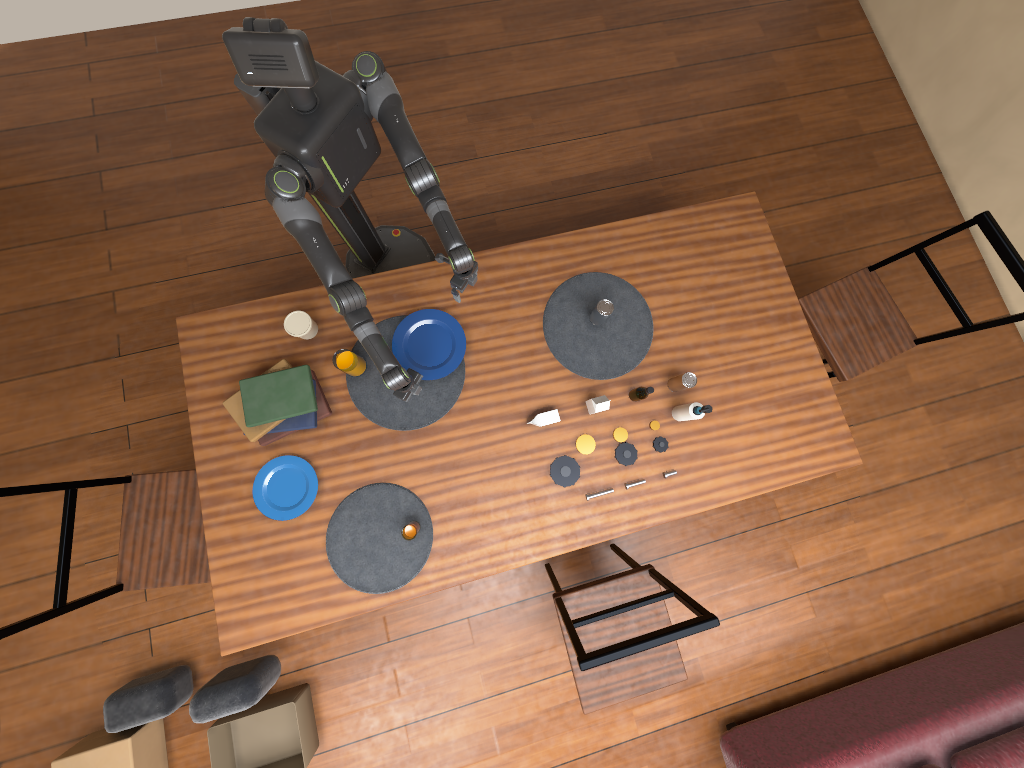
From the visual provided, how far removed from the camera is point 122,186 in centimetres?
233.4

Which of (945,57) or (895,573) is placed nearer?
(895,573)

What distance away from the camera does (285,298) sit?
150.7cm

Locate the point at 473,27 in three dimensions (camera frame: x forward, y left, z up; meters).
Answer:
(2.668, 0.283, 2.618)

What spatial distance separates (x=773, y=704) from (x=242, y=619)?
107.28 inches

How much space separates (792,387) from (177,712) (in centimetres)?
341.6

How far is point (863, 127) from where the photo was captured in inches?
106.47

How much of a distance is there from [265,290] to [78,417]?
124.9cm

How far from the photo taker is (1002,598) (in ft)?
7.232

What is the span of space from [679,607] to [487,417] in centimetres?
169.6

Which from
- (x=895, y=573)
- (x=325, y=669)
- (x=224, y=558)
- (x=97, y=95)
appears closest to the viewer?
(x=224, y=558)

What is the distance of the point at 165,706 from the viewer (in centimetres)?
174.9

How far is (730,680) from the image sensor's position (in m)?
2.053

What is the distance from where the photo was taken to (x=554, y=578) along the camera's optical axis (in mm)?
1863

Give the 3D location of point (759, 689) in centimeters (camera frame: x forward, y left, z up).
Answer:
(205.3, -139.9, -172.7)

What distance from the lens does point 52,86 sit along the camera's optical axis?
242.0 cm

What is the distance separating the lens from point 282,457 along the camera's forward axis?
4.571 ft

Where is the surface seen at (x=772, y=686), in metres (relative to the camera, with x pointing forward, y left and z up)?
(2.059, -1.477, -1.715)

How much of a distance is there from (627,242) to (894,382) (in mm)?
2232

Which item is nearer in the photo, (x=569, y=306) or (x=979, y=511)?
(x=569, y=306)

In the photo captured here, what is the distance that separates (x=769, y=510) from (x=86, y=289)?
14.375 feet

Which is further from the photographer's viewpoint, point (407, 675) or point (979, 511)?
point (979, 511)

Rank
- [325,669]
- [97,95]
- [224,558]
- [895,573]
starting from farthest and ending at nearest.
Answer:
[97,95]
[895,573]
[325,669]
[224,558]
